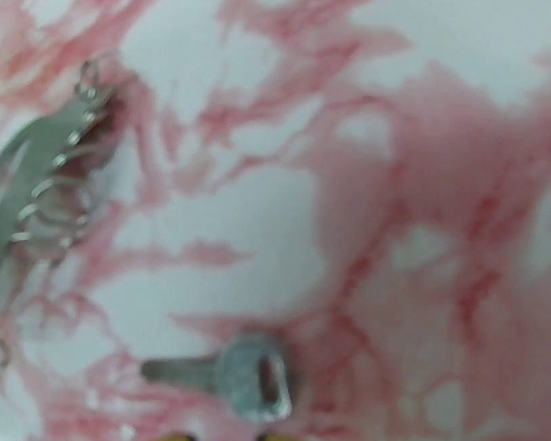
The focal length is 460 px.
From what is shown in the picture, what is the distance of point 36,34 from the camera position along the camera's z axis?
0.201 meters

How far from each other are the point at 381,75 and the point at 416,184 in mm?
33

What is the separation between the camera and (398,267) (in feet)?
0.371

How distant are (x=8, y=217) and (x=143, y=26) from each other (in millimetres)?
93

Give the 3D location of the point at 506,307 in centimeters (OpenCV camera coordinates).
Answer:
(5.9, 2.1, 10.0)

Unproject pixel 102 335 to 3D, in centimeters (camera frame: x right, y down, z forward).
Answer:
(-6.1, 4.1, 14.8)

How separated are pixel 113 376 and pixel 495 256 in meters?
0.127

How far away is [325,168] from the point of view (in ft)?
0.411

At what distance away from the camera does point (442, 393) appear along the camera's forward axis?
10.3cm

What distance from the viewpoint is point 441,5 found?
0.118m

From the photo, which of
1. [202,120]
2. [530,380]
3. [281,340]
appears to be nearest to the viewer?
[530,380]

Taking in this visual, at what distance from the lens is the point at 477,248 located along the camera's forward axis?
106 mm

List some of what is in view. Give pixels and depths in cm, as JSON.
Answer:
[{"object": "loose key", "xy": [245, 379], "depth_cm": 12.1}]

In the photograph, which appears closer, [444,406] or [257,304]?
[444,406]

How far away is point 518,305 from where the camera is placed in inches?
3.88

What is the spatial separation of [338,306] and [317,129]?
0.050m

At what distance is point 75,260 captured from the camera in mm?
158

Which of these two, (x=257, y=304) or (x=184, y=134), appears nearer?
(x=257, y=304)
